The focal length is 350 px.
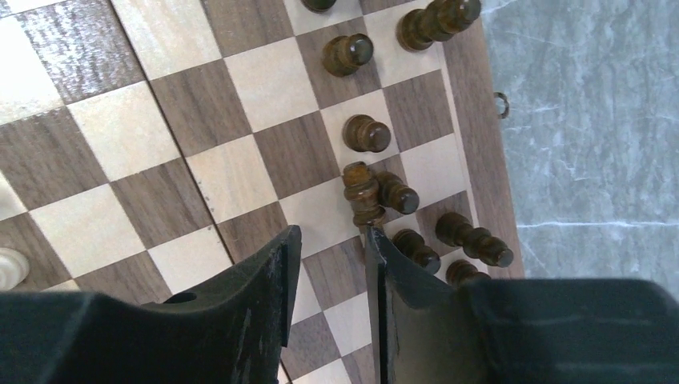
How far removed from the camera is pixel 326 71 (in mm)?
145

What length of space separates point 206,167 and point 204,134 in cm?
1.3

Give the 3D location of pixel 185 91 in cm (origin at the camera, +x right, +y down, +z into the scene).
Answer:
(-6.2, -3.8, 13.3)

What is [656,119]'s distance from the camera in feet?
0.765

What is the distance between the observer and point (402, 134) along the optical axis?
16.1 cm

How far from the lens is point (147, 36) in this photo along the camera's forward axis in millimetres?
125

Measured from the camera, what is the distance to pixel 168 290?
149mm

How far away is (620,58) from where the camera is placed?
214 mm

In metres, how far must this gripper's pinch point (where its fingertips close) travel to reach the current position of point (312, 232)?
0.015

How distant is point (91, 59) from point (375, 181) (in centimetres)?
11.5

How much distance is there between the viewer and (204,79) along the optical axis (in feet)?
0.439

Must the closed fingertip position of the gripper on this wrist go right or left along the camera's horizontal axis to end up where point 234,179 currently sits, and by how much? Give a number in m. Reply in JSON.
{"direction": "left", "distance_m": 0.041}

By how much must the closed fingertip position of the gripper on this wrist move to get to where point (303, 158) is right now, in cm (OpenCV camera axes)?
(-1.3, -3.3, 0.2)

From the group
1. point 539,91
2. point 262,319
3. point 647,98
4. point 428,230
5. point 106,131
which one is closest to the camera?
point 262,319

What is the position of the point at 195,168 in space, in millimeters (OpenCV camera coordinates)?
(-61, -9, 141)

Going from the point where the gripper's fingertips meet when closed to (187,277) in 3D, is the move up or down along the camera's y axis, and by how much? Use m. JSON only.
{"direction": "down", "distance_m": 0.019}

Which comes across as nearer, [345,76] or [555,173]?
[345,76]

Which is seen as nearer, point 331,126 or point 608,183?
point 331,126

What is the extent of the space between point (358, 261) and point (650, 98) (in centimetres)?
22.5

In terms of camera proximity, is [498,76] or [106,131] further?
[498,76]

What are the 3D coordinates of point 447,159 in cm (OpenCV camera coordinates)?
(5.0, -1.5, 17.1)

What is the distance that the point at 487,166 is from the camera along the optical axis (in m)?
0.178

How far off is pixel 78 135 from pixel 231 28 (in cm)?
6.9

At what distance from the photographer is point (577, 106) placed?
0.701 ft

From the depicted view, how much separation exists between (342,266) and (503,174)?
0.097 metres

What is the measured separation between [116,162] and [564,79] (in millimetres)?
238

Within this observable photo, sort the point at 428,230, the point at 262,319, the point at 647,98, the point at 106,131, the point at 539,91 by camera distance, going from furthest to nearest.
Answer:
the point at 647,98 > the point at 539,91 > the point at 428,230 > the point at 106,131 > the point at 262,319
